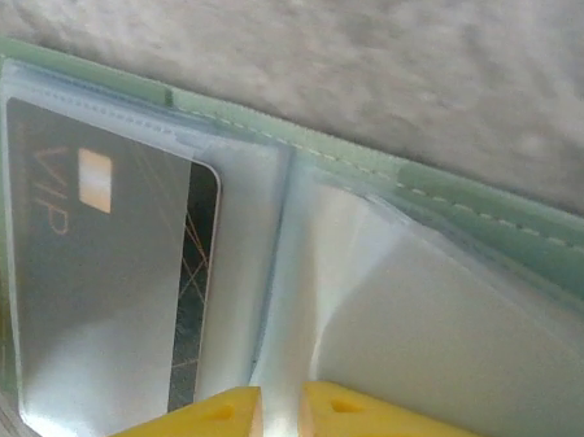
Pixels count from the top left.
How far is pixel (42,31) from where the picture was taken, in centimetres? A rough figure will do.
11
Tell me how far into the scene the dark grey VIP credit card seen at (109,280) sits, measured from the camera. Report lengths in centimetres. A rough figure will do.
11
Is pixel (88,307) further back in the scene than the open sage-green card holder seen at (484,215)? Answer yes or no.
yes
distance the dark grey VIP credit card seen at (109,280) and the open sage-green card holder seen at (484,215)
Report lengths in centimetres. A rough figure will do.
8
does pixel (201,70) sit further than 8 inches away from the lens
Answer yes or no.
no
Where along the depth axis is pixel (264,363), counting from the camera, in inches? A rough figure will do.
4
